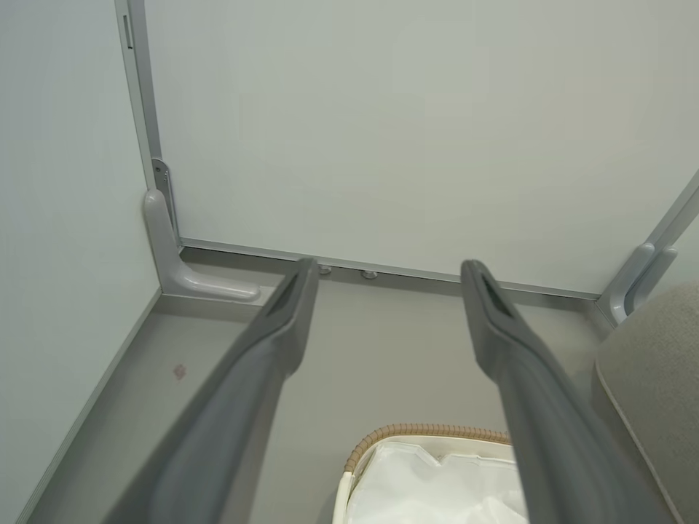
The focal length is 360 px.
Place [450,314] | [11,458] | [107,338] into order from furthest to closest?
[450,314] → [107,338] → [11,458]

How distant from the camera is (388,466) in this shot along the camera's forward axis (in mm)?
409

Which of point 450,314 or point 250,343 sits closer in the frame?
point 250,343

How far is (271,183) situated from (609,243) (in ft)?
2.303

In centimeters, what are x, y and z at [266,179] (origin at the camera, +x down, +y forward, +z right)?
(-14.6, 63.1, -14.2)

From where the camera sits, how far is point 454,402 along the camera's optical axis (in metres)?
0.610

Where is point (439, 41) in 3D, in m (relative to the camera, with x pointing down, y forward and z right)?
(-0.317, 0.485, 0.130)

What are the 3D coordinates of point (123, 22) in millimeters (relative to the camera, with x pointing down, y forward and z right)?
(-264, 390, -250)

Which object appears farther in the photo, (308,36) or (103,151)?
(308,36)

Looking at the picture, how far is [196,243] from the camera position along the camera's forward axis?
724 millimetres

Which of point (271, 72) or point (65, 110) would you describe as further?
point (271, 72)

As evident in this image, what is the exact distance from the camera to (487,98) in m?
0.533

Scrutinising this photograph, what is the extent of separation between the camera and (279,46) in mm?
498

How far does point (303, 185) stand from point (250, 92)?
0.172 meters

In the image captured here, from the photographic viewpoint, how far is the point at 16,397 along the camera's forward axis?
33.5cm

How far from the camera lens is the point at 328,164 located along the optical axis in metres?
0.610

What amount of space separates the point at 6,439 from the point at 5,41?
0.334 m

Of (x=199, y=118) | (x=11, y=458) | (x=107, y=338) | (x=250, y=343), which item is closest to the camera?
(x=250, y=343)

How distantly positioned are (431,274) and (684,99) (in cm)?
54.1

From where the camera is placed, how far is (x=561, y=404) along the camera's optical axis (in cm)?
6.1

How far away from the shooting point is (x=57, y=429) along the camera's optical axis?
40.0 cm

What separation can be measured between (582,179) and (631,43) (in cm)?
22.7

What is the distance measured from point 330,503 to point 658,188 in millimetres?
789
